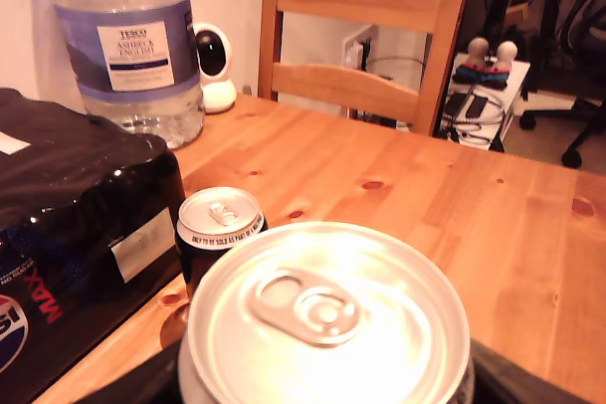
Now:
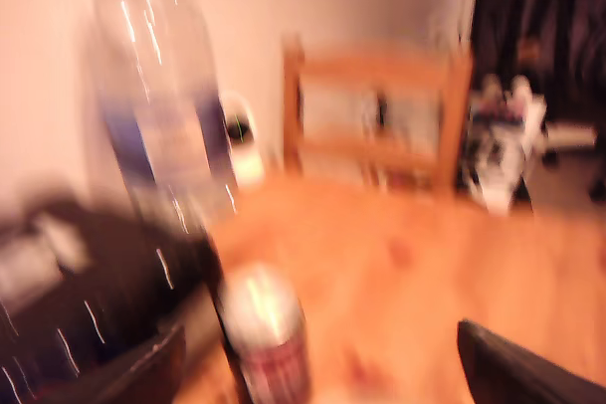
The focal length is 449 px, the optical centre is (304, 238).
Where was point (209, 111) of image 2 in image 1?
[176, 16]
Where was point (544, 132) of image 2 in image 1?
[524, 96]
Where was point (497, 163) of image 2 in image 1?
[475, 118]
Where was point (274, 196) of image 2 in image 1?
[245, 124]
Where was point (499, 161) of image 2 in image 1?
[477, 116]
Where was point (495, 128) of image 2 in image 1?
[476, 84]
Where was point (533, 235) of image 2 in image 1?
[509, 177]
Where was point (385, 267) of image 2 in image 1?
[357, 199]
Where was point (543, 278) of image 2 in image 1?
[516, 217]
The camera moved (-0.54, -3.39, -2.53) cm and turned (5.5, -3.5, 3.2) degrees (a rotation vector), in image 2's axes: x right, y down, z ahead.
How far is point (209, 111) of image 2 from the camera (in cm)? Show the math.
Match in image 1: (176, 16)
Lens distortion: small
Corrected for the turn = (176, 16) rotated by (-5.5, 3.5, -3.2) degrees = (199, 77)
Shift in y = 77 - 111 = -34 px
Pixels from centre = 77 - 238 = -161 px
Depth = (focal length * move down - pixels from centre * move ahead) / shift = (449 * (-3.39) - (-161) * (-2.53)) / (-34) = (-1522.11 - 407.33) / (-34) = -1929.44 / (-34) = 56.7 cm
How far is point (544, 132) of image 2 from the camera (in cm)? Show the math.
Match in image 1: (524, 96)
Lens distortion: small
Corrected for the turn = (524, 96) rotated by (-5.5, 3.5, -3.2) degrees = (545, 126)
Shift in y = 126 - 132 = -6 px, too small to triangulate
Depth by eye: about 263.3 cm
